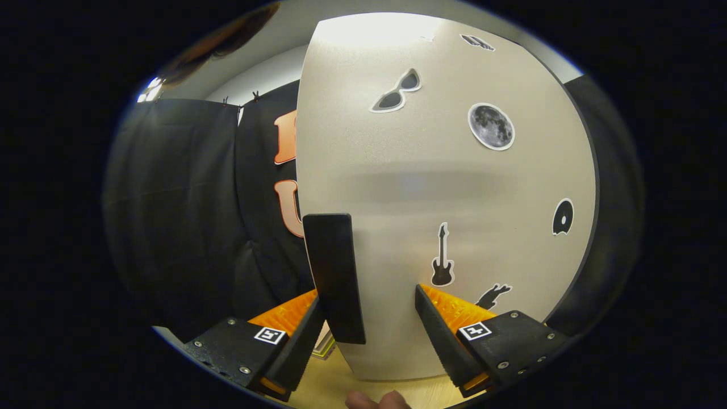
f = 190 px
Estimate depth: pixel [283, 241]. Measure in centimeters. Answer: 81.8
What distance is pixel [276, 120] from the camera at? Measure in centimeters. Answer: 73.9
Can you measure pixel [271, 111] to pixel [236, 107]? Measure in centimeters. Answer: 34.2
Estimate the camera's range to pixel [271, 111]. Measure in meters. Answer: 0.743
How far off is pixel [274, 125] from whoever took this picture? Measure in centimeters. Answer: 74.5
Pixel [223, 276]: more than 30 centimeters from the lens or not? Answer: yep
